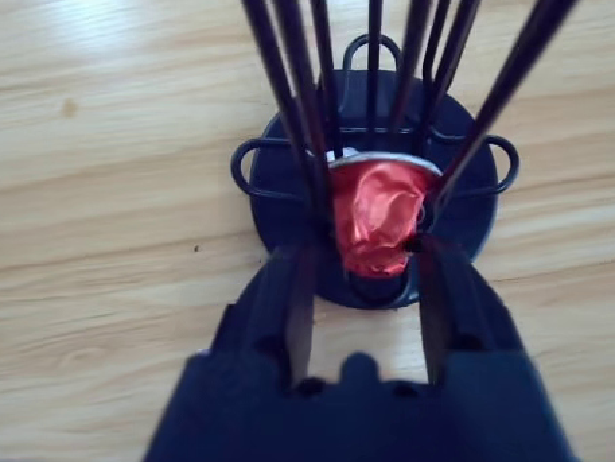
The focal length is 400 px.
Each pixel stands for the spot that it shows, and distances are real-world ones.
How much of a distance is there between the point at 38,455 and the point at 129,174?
0.412 ft

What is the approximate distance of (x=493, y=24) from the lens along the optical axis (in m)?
0.197

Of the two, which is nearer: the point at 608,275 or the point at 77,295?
the point at 608,275

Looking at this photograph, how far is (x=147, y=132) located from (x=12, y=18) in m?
0.099

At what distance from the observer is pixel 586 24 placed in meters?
0.192

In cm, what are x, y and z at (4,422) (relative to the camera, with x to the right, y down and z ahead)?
(-12.7, 8.1, 17.7)

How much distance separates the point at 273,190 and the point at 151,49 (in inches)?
3.91

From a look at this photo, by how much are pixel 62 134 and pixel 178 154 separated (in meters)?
0.056

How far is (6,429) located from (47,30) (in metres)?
0.188

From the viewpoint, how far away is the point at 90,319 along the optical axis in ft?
0.603

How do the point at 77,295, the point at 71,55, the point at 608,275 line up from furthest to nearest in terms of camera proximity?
the point at 71,55 → the point at 77,295 → the point at 608,275

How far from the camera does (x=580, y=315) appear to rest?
0.160 meters

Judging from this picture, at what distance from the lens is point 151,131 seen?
202 mm

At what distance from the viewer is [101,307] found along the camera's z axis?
7.26 inches

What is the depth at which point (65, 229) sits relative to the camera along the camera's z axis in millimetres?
195

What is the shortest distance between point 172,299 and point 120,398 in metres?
0.045

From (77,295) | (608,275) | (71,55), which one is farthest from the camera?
(71,55)

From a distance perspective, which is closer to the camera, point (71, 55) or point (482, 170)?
point (482, 170)

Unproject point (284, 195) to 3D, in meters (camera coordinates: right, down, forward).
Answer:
(-0.010, -0.015, 0.176)

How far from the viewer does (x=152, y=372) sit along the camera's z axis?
175mm

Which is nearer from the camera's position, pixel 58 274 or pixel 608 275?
pixel 608 275

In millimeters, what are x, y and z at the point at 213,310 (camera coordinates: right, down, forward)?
(-41, 35, 179)

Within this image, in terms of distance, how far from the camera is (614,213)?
0.169 m
